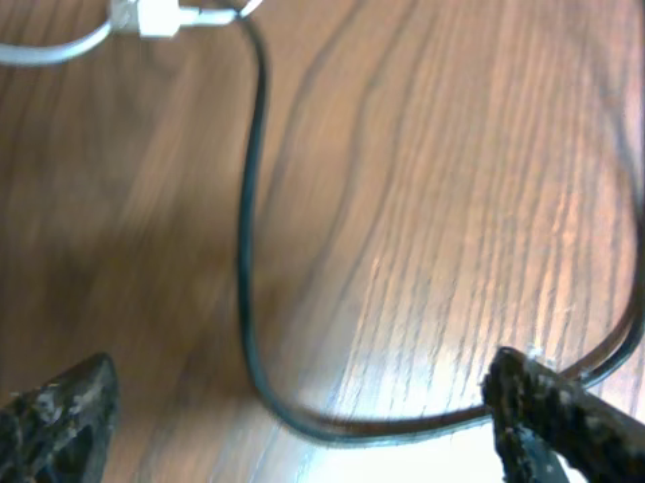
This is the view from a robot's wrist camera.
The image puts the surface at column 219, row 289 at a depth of 16.0 cm.
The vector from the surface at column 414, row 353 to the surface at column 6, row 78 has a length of 19.1 cm.
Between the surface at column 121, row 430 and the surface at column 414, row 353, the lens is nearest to the surface at column 121, row 430.
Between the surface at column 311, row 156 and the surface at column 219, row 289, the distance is 6.4 cm.
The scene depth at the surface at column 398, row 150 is 18.4 cm.
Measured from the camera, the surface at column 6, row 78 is 16.1 cm away.
